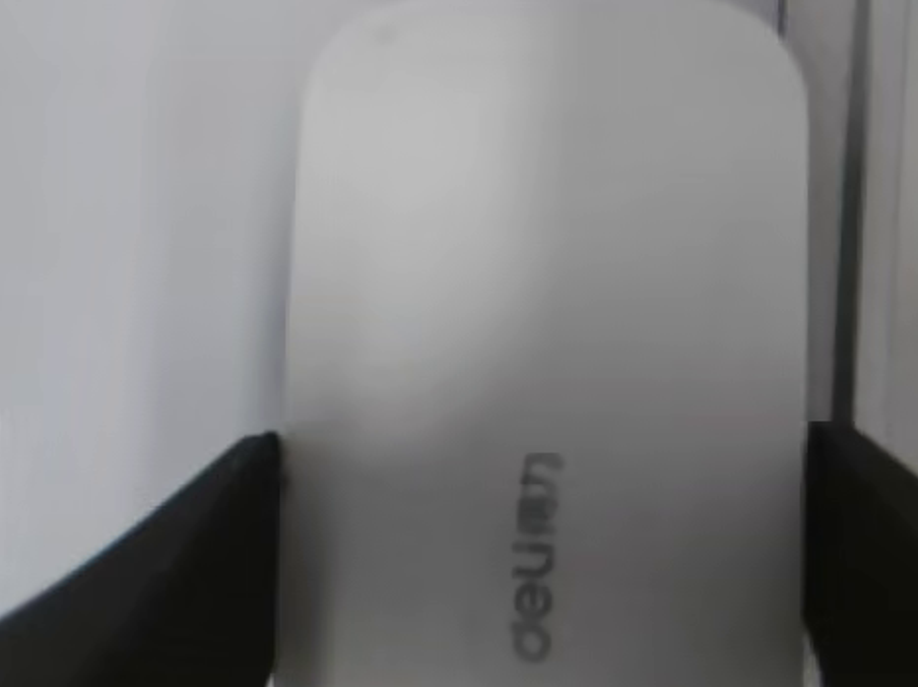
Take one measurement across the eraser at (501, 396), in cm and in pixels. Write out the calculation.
True size ~ 6.0 cm
Endpoints: (285, 393), (805, 401)
Apparent size = sqrt((805 - 285)**2 + (401 - 393)**2) = 520 px
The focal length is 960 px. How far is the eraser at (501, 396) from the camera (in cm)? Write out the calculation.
Depth = focal length * true size / apparent size = 960 * 6.0 / 520 = 11.1 cm
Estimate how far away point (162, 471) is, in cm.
14.9
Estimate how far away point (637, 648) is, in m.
0.11
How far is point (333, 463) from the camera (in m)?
0.11
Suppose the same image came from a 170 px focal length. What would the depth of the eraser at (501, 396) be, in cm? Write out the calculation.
Depth = focal length * true size / apparent size = 170 * 6.0 / 520 = 2.0 cm
